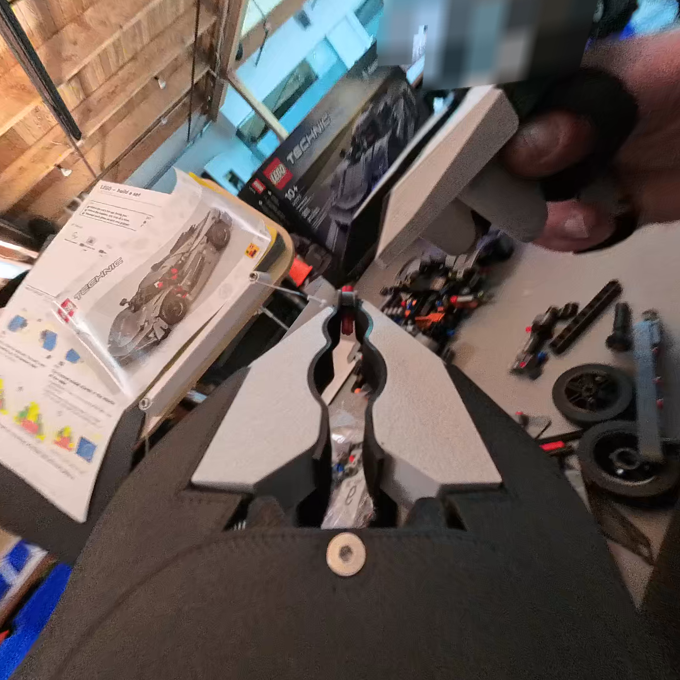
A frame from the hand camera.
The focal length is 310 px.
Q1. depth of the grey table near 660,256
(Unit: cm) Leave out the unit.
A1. 22.1

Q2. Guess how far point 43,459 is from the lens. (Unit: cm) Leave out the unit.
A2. 41.5

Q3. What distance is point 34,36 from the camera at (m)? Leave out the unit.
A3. 3.148

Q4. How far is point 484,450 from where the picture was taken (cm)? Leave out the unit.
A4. 6.8

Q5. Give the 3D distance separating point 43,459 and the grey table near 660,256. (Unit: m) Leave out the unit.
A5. 0.681

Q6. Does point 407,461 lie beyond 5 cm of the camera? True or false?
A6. True

